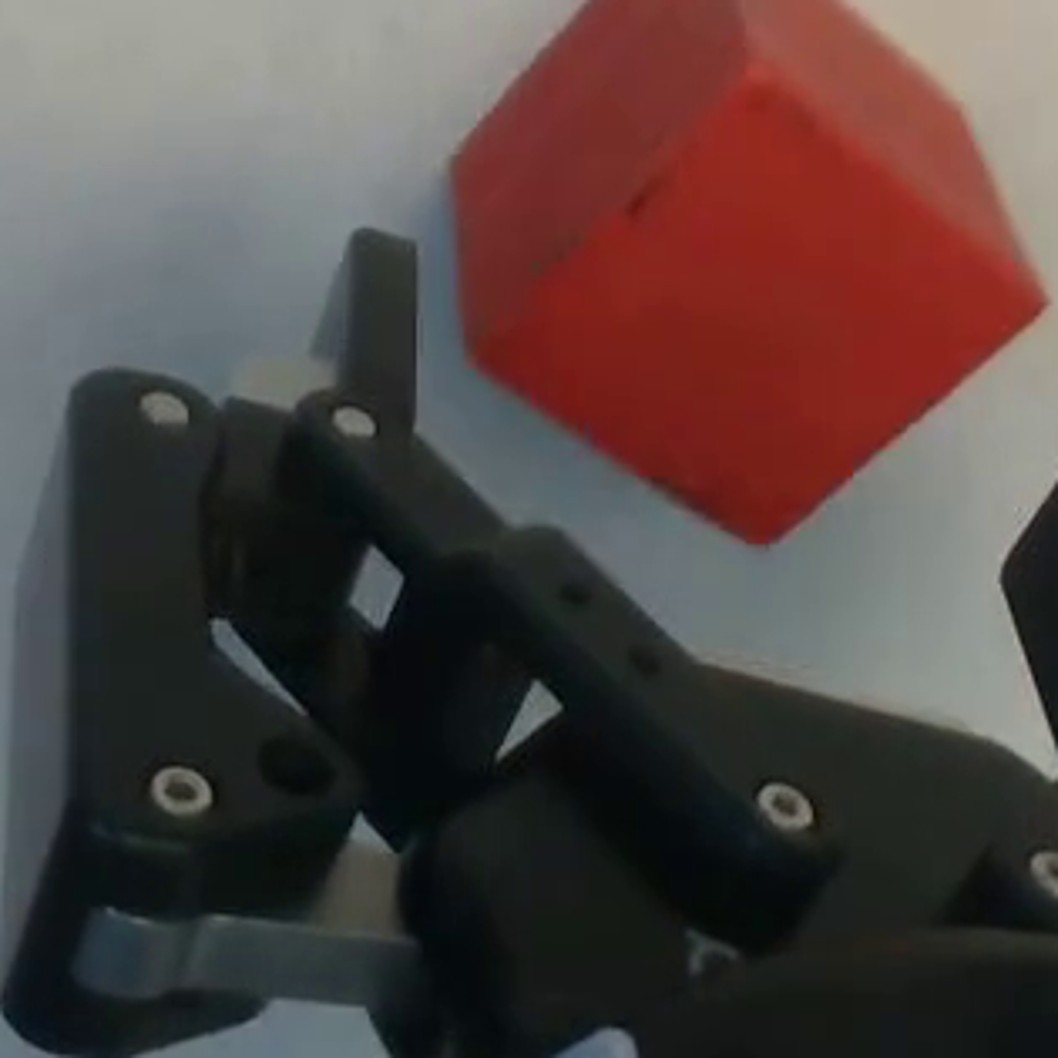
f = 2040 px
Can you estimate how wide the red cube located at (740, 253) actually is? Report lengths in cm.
7 cm, roughly.

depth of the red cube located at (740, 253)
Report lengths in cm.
The red cube located at (740, 253) sits about 23 cm away.

